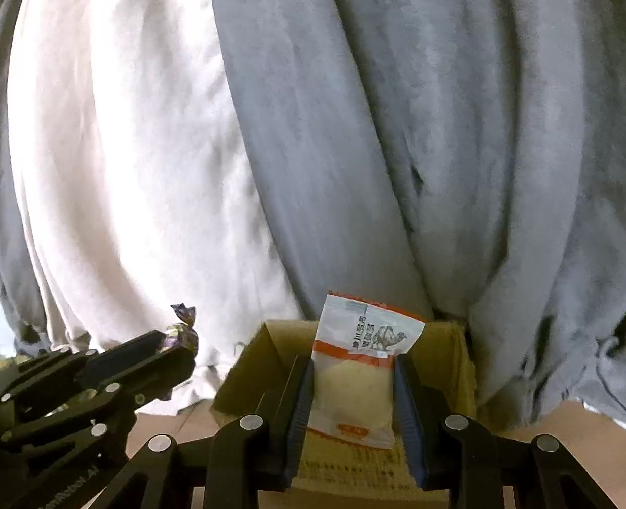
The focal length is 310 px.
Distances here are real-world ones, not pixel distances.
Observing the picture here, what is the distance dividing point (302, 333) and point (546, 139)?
1.038 feet

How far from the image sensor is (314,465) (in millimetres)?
242

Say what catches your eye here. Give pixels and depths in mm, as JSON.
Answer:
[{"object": "white-and-orange snack packet", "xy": [358, 376], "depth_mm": 116}]

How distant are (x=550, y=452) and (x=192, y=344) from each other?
163 millimetres

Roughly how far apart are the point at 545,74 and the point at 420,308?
24.5 cm

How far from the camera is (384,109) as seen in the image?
0.229 meters

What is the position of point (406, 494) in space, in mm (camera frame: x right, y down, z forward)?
(87, 240, 234)

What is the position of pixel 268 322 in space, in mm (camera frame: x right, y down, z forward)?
(-55, 82, 371)

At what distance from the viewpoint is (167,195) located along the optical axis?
28.7cm

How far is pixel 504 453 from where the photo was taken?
0.189ft

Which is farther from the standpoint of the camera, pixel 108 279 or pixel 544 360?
pixel 108 279

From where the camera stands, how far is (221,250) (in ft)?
1.053

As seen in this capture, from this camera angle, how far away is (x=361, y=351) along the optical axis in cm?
11.9

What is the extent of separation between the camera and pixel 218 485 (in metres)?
0.053

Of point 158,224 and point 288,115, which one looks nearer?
point 288,115

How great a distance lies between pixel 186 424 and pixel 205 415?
0.037 metres

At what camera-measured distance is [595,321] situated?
0.778ft

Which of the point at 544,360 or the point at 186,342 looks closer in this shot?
the point at 186,342
